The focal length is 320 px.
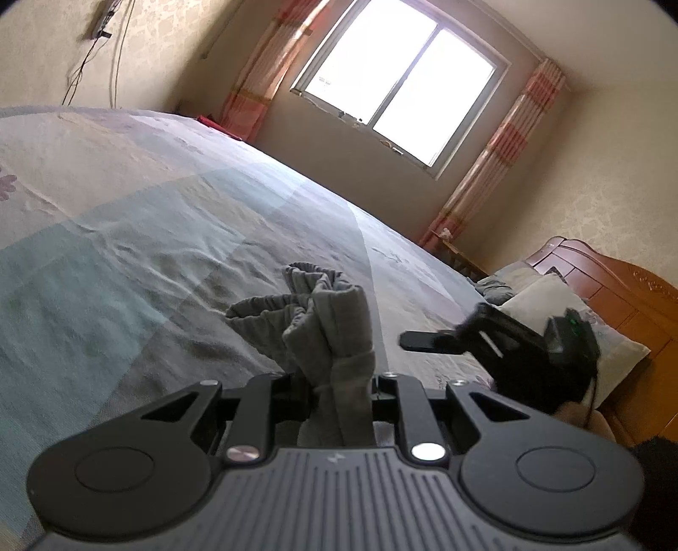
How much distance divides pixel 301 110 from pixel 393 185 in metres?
0.92

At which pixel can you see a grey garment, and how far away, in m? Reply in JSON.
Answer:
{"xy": [330, 313], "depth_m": 0.109}

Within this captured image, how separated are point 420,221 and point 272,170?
1.69 metres

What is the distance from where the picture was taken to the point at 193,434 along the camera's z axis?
64 mm

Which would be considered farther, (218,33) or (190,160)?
(218,33)

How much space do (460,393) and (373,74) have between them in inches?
106.30

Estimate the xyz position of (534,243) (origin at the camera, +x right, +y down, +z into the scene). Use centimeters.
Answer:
(140.0, -31.1, 191.8)

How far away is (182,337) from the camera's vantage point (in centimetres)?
23.0

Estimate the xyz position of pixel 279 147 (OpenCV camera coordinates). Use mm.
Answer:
(-439, -1068, 2237)

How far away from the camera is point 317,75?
2.13 m

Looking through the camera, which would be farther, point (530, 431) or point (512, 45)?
point (512, 45)

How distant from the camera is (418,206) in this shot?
95.61 inches

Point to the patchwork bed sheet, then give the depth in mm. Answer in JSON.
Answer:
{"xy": [127, 237], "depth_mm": 278}

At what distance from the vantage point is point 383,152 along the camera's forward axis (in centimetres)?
227.6

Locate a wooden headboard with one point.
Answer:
(614, 288)

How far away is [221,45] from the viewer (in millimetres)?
1716

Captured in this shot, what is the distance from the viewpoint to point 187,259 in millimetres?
315

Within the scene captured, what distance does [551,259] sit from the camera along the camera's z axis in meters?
1.57

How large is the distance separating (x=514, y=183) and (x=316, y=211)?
224.9 cm

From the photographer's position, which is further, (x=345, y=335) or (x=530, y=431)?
(x=345, y=335)

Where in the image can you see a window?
[398, 80]
